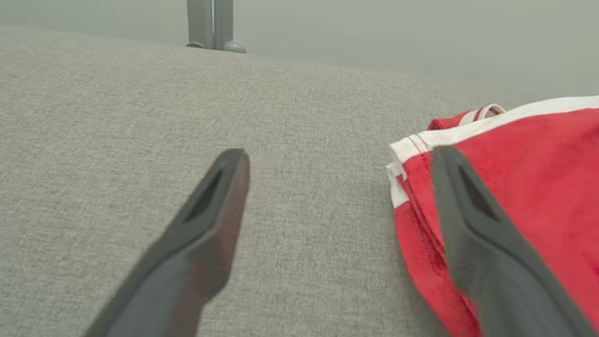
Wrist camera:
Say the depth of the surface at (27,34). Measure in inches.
17.1
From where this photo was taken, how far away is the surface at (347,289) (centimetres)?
23.0
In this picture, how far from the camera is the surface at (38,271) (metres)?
0.221
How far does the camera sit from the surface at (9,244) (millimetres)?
230
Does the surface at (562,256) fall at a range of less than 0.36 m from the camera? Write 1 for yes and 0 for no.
1
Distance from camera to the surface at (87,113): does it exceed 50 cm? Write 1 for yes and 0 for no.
0
